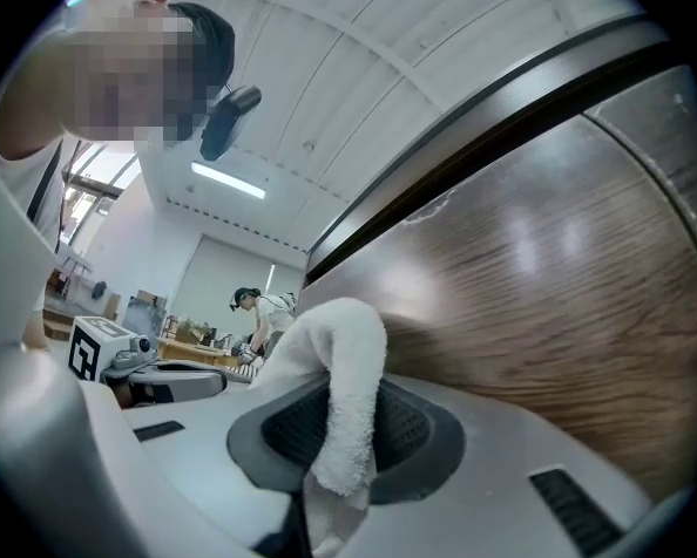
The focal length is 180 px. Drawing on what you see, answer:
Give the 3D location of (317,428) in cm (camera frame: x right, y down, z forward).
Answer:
(-1.7, 8.0, 7.7)

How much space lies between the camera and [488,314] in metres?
0.077

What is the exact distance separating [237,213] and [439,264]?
4201 millimetres

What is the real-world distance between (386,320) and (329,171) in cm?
280.9

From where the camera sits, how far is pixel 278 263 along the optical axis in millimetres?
4352

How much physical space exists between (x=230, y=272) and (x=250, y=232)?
105.6 centimetres

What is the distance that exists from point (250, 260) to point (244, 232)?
692 mm

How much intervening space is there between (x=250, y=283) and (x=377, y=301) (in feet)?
14.477

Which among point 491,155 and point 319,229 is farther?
point 319,229

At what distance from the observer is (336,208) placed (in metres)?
2.857

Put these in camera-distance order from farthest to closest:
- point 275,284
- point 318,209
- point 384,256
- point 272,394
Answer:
point 275,284 → point 318,209 → point 384,256 → point 272,394

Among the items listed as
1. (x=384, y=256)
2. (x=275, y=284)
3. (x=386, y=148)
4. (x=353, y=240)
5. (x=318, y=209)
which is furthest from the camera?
(x=275, y=284)

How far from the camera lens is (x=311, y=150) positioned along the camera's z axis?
2088 mm

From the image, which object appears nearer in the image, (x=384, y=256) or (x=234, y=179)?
(x=384, y=256)

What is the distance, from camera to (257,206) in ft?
10.159

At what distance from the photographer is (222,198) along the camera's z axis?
9.389 feet

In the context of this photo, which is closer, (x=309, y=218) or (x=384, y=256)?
(x=384, y=256)

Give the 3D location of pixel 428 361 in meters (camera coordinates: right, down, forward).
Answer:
(0.049, 0.051, 0.097)

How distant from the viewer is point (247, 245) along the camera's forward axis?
3832 millimetres

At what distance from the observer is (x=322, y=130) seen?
183.5 centimetres

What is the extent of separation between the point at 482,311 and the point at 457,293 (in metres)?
0.019

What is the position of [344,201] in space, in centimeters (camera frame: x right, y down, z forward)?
(-7.1, -134.9, 291.0)

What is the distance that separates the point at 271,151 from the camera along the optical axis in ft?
6.853
